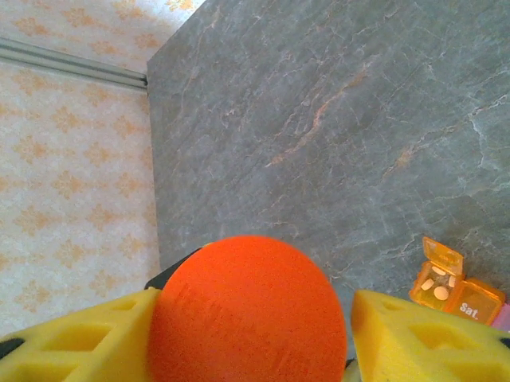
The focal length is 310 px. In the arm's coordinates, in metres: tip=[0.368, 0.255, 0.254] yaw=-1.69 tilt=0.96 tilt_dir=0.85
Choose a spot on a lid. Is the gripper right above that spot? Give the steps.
Lid: pixel (450, 260)
Where the gripper would land: (259, 305)
Gap right in the image ≈ -0.011 m (measured parallel to the ground, though from here the point appears right of the landing spot)
Gap up in the image ≈ -0.014 m (measured parallel to the ground, though from here the point appears above the landing spot)
Image right, in the arm's axes = (cos(yaw), sin(yaw)) = (cos(-1.69), sin(-1.69)) = (-0.119, -0.993)
Image up, in the arm's axes = (-sin(yaw), cos(yaw)) = (0.993, -0.119)
Move = gap right × image right + gap up × image up = -0.011 × (-0.119, -0.993) + (-0.014) × (0.993, -0.119) = (-0.013, 0.013) m
Goal = tip + move = (0.368, 0.255) + (-0.013, 0.013) = (0.355, 0.268) m
Length of the move = √((-0.013)² + 0.013²) = 0.018 m
Lined up (within 0.02 m)? 0.018 < 0.02, so yes
